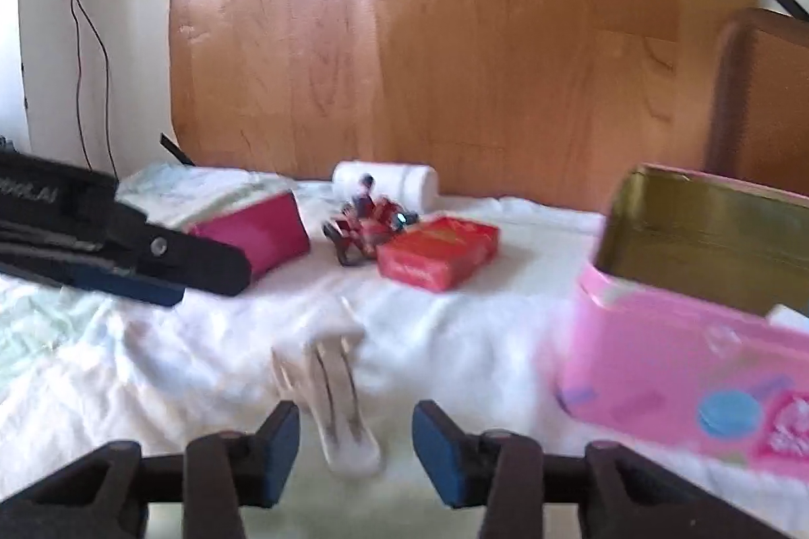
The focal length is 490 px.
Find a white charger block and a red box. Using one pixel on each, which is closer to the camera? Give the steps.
White charger block: pixel (410, 185), depth ≈ 48.0 cm
Red box: pixel (443, 251), depth ≈ 33.4 cm
Depths: 33.4 < 48.0
Closer: red box
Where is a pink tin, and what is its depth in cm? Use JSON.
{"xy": [678, 358], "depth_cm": 16.3}
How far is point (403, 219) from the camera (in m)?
0.434
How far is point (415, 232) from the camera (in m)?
0.366
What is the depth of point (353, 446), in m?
0.192
